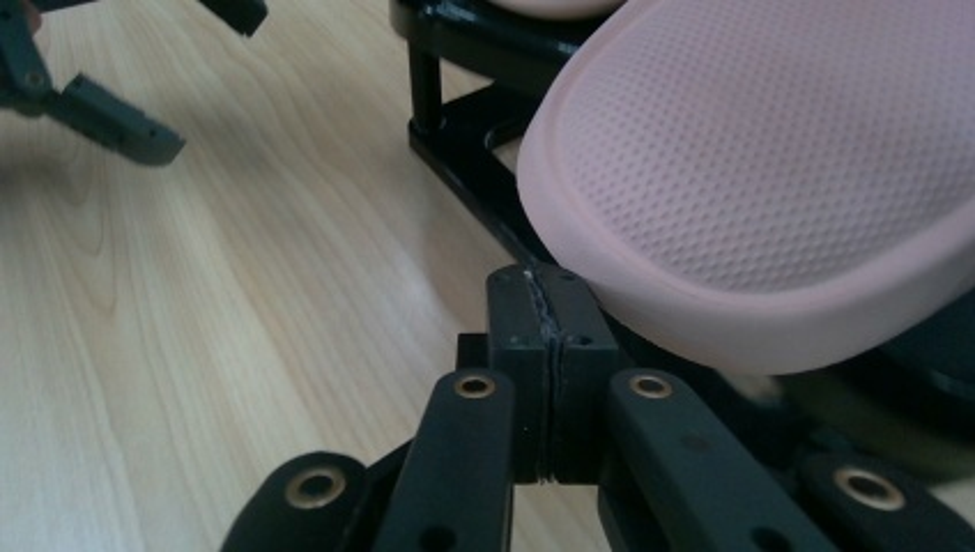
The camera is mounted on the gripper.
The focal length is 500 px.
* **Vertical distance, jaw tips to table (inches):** 4.1
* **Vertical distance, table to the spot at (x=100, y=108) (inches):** 3.1
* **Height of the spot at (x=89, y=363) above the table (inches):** 0.0
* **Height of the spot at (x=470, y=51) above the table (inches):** 3.9
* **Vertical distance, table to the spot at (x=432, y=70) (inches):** 2.0
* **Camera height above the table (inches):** 7.8
